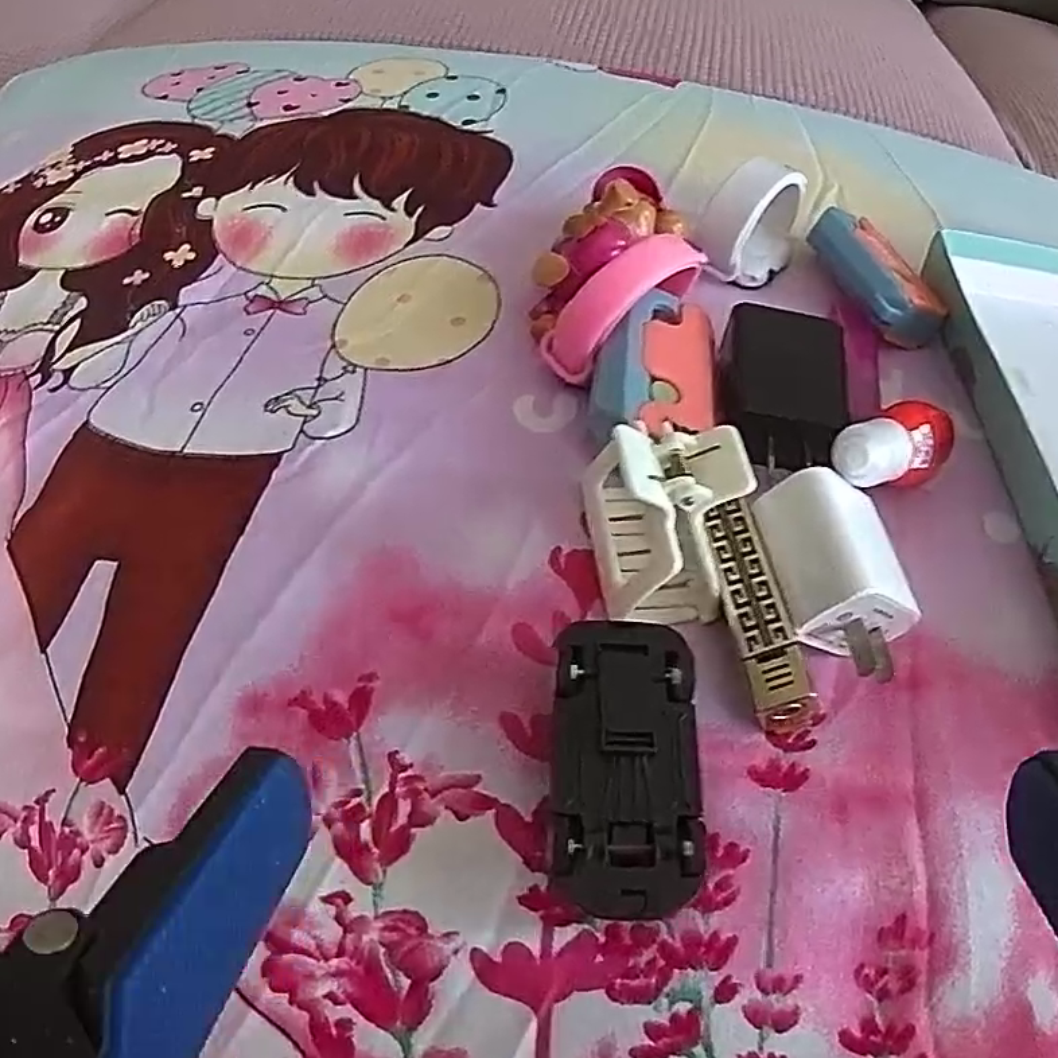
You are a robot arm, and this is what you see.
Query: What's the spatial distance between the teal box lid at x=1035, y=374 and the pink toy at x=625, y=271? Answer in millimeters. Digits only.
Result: 187
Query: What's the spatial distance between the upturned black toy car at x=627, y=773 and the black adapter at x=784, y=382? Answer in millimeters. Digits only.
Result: 143
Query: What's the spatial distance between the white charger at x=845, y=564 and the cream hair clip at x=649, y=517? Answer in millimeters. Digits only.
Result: 54
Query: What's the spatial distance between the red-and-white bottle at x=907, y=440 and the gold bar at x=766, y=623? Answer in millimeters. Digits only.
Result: 76
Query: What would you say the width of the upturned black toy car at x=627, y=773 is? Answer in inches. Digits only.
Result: 1.3
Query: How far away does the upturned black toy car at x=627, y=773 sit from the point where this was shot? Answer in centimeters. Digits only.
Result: 17.9
